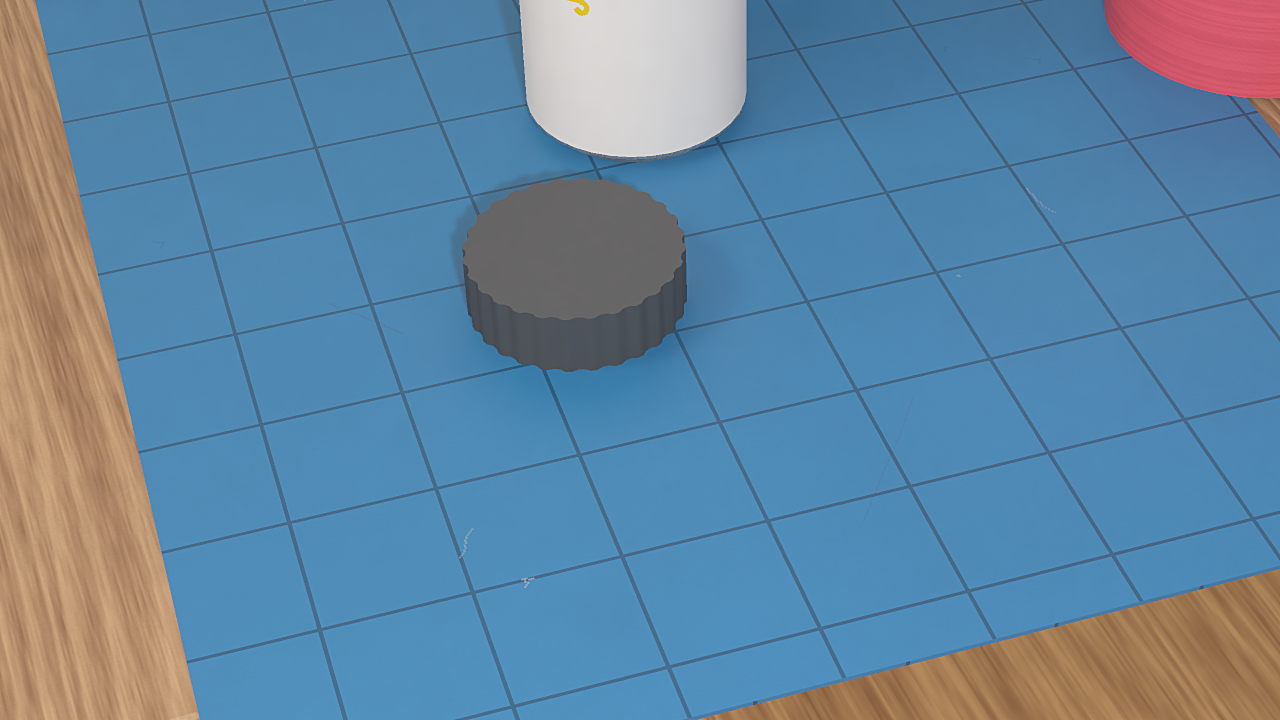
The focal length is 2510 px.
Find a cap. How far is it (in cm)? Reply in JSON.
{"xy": [575, 274], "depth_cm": 67.1}
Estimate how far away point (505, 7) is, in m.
0.80
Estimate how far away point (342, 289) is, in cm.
69.8
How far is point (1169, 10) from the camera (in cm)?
74.6
